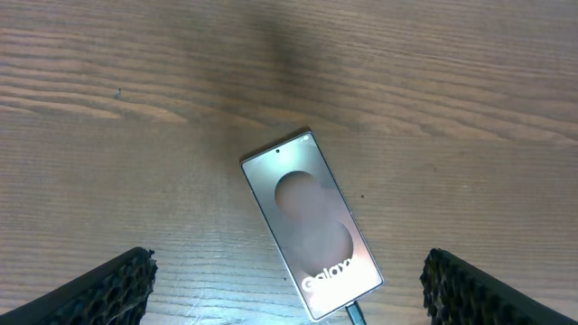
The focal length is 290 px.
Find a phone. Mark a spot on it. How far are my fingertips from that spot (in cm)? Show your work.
Where the fingertips would meet: pixel (288, 266), depth ~ 9.5 cm
Phone: pixel (326, 254), depth ~ 27.2 cm
Forward = object depth - fingertip depth = 27.2 - 9.5 = 17.7 cm
Right of the fingertips ~ 3.4 cm
Down from the fingertips ~ 5.1 cm
Straight-line distance = sqrt(forward**2 + right**2 + down**2) = sqrt(17.7**2 + 3.4**2 + 5.1**2) = 18.7 cm
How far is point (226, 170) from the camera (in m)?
0.28
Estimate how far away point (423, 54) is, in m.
0.32
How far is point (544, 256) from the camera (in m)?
0.31
